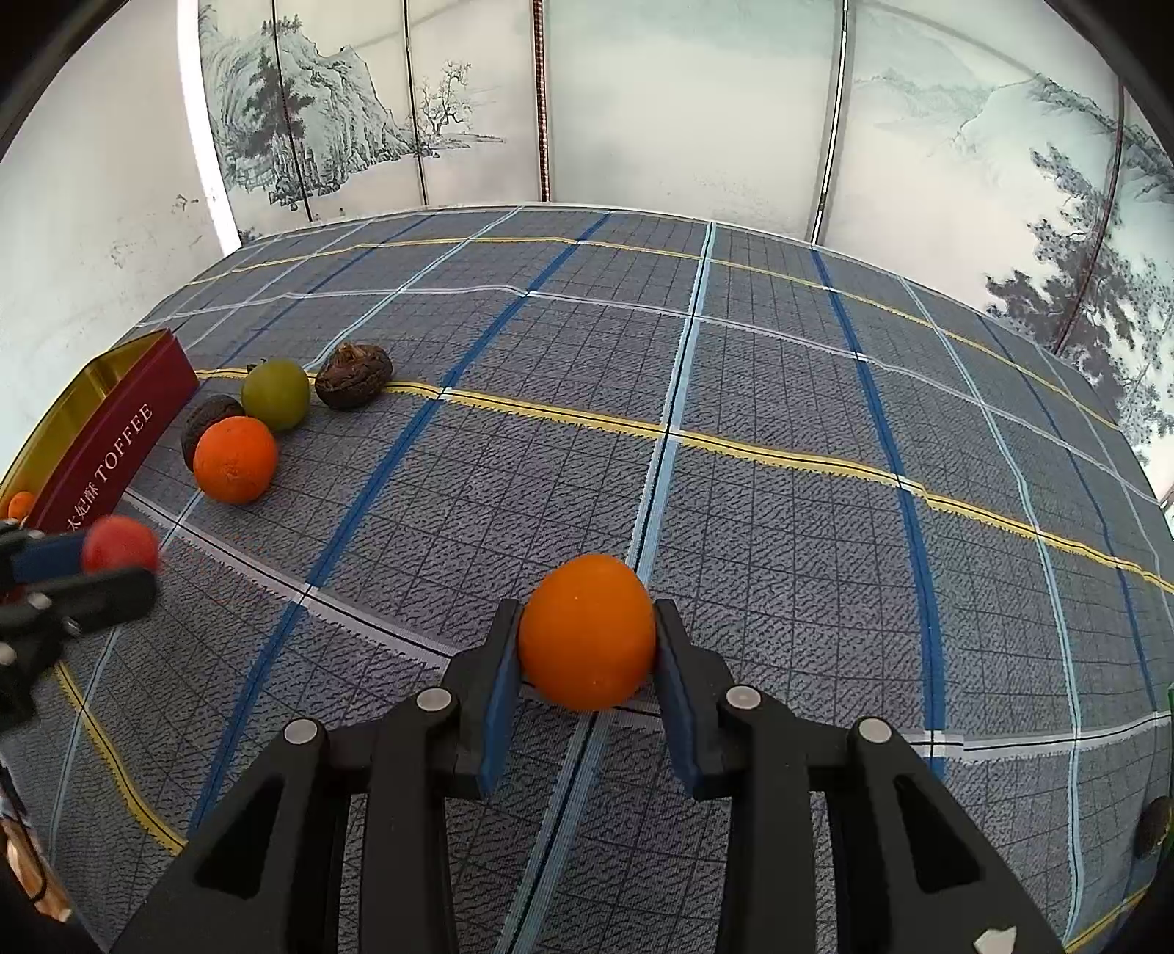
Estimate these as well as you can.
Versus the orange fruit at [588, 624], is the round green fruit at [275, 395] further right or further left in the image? left
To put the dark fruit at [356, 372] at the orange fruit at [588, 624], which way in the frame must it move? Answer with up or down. down
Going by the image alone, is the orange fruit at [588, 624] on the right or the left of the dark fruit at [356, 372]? right
